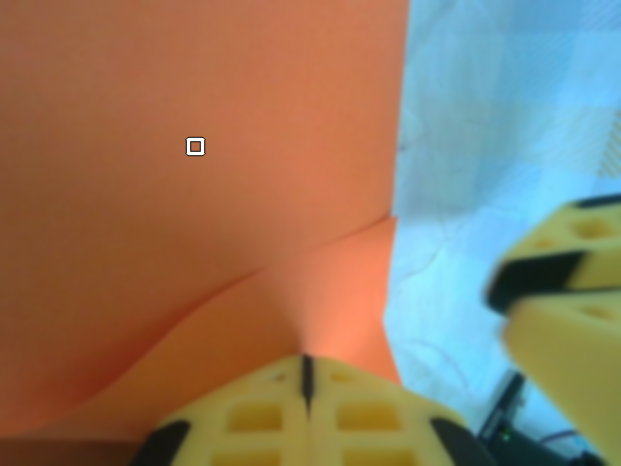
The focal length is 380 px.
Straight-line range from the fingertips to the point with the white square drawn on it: 6.3 cm.
